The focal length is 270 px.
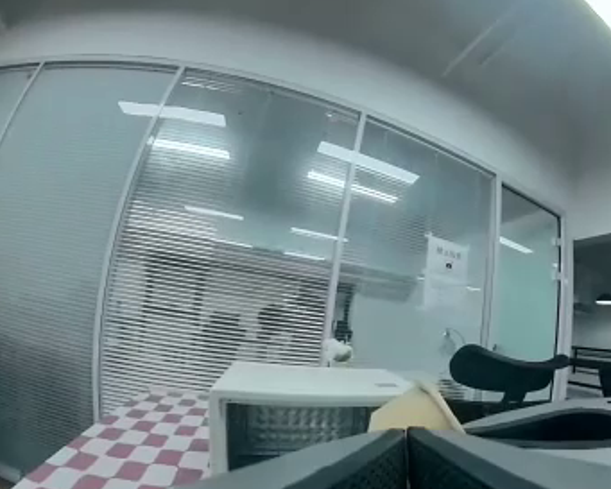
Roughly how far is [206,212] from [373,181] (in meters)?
0.860

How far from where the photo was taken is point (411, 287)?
4.490 ft

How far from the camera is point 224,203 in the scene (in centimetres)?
135.4

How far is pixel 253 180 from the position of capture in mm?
1394

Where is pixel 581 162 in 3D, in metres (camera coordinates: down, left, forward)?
(-0.954, -2.532, 1.712)

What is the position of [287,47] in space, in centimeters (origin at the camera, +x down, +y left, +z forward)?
(-122.3, 17.9, 159.9)

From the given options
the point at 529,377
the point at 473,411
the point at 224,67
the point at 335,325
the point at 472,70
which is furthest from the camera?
the point at 472,70

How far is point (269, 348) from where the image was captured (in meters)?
1.231

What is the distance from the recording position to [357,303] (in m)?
1.317

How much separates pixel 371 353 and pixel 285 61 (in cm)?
174.6

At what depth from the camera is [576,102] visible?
162.7 centimetres

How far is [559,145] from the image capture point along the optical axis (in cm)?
181.8

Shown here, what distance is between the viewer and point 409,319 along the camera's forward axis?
4.367ft

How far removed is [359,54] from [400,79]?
320 millimetres

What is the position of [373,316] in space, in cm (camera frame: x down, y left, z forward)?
(36.4, -33.4, 131.2)

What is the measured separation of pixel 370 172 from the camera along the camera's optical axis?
1.479 meters

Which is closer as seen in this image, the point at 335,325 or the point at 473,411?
the point at 473,411

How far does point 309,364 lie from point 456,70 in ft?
7.545

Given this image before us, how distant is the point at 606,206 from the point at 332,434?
2.693 meters

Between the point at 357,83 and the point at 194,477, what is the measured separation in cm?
195.7

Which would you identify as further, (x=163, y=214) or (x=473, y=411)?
(x=163, y=214)

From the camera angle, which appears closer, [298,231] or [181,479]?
[181,479]

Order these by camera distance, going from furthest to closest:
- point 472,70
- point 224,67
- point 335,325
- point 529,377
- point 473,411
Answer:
point 472,70, point 224,67, point 335,325, point 473,411, point 529,377
